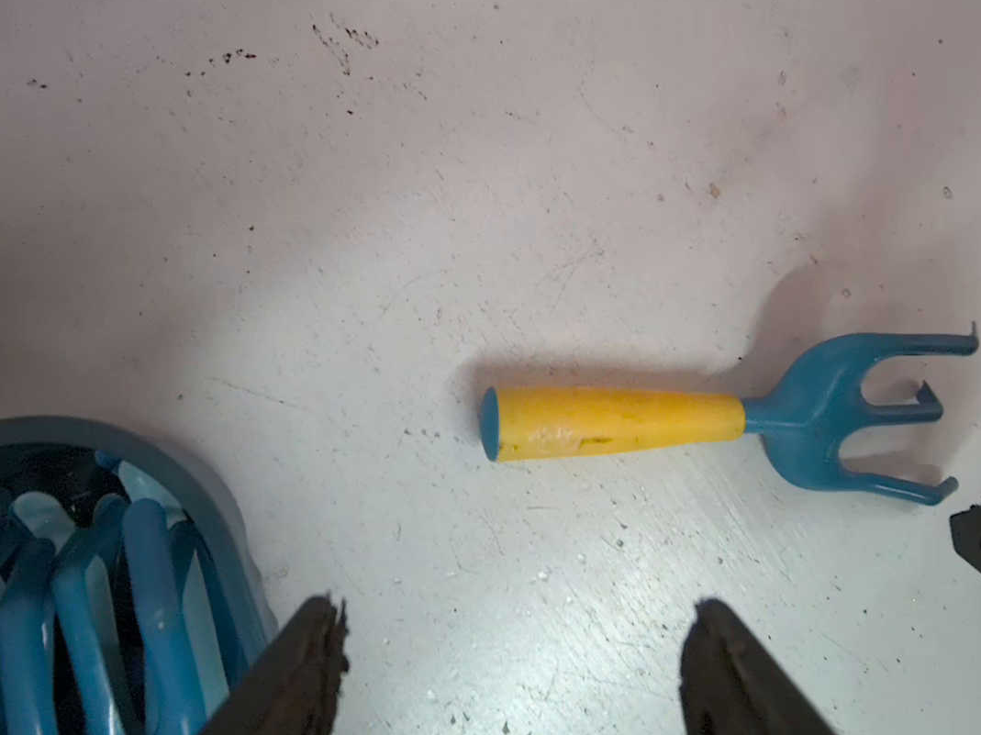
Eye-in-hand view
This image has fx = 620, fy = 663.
<question>How far the fingers are from the rake at (x=627, y=421)?
A) 0.076 meters B) 0.139 meters</question>
<answer>B</answer>
<question>how far the storage box at (x=27, y=433) from gripper fingers
A) 0.125 meters B) 0.062 meters</question>
<answer>A</answer>
